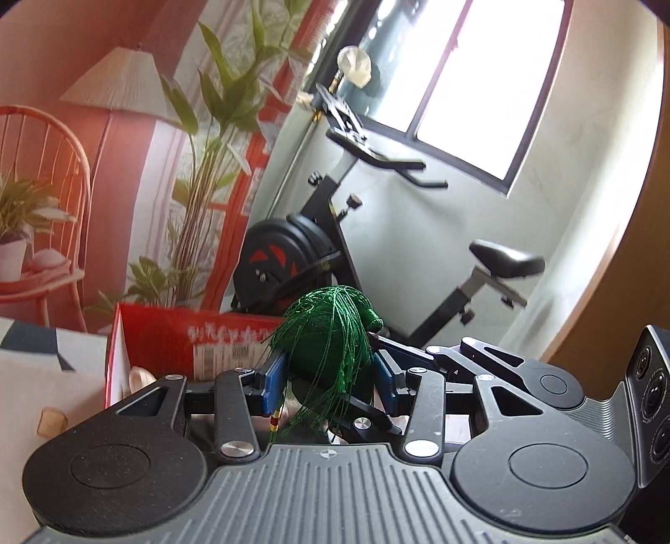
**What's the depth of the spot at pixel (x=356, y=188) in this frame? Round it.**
130 cm

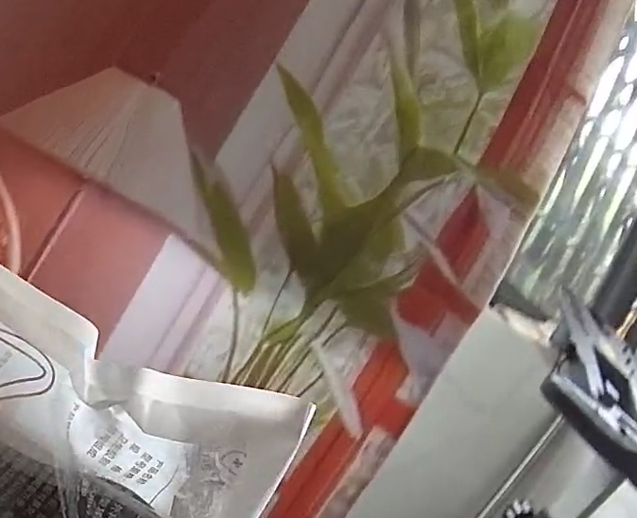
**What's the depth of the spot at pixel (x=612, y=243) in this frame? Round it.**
166 cm

